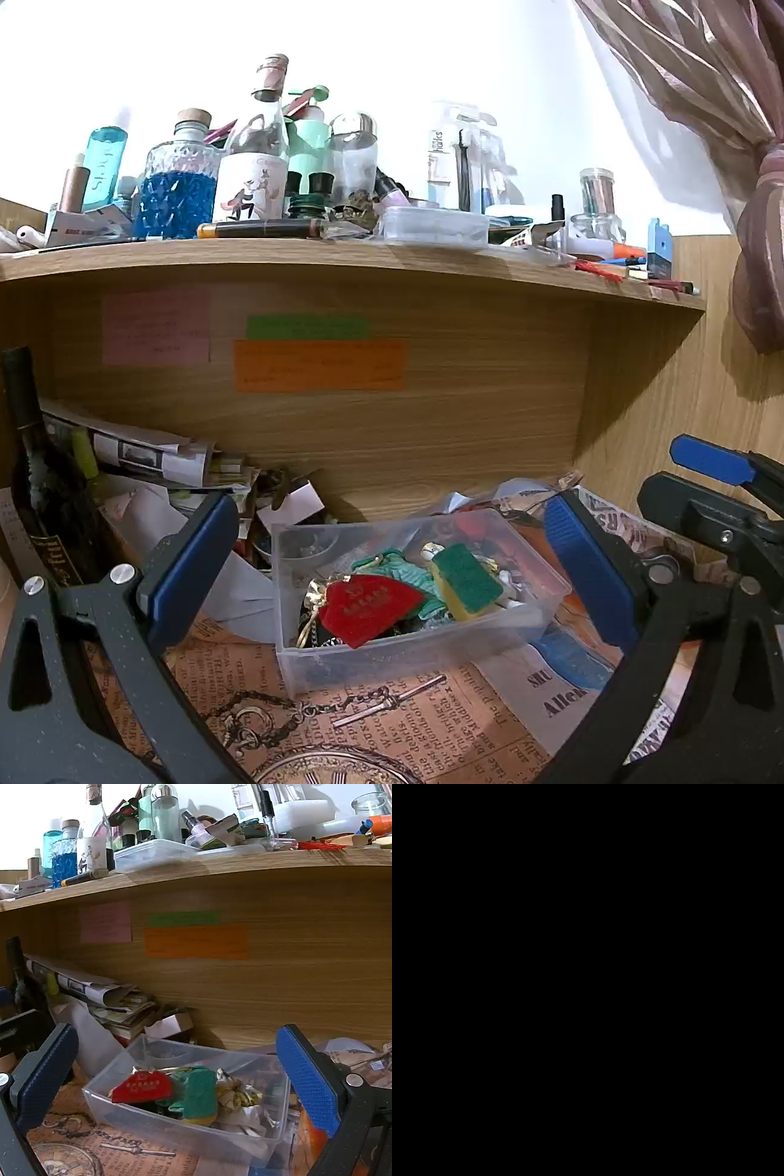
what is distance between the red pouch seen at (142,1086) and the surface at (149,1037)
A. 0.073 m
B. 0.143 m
B
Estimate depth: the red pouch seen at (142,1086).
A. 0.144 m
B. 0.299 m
B
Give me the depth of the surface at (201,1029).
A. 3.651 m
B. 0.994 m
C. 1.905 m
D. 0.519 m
D
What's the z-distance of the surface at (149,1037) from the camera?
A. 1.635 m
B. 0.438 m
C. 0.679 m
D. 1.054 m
B
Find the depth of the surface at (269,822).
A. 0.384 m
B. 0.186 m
B
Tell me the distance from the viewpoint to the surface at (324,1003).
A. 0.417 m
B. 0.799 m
A
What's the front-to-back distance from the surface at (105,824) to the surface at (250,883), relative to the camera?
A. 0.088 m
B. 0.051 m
A
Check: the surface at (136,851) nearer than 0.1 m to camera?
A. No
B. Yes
A
